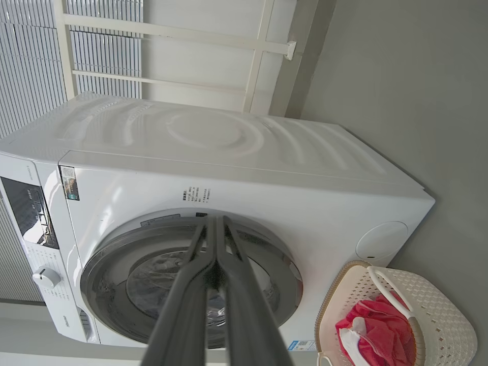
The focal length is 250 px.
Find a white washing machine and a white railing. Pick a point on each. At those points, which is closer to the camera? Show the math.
White washing machine: pixel (121, 166), depth ≈ 41.4 cm
White railing: pixel (256, 43), depth ≈ 103.8 cm
Compare the depths: 41.4 < 103.8
Answer: white washing machine
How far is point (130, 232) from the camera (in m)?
0.422
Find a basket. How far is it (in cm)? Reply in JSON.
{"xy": [442, 328], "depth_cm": 35.7}
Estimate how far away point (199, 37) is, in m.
1.045
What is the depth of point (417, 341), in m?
0.343
